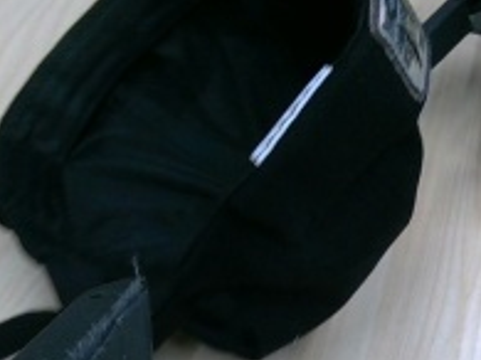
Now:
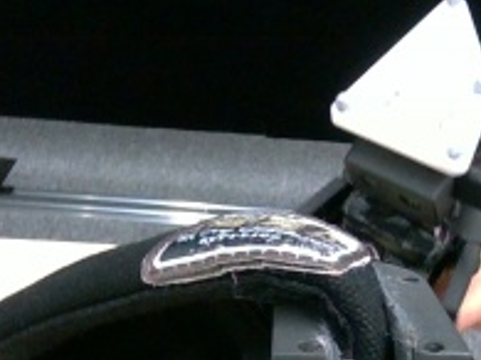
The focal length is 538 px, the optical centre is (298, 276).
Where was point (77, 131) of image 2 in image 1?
out of view
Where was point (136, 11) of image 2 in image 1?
out of view
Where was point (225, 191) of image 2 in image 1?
hidden
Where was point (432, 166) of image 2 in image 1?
out of view
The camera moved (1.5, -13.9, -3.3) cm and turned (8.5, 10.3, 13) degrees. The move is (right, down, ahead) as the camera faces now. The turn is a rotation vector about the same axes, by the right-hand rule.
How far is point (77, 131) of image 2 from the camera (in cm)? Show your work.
Match in image 1: out of view, so can't triangulate
Estimated depth ≈ 172.7 cm
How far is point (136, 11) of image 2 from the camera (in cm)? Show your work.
Match in image 1: out of view, so can't triangulate
Estimated depth ≈ 126.0 cm
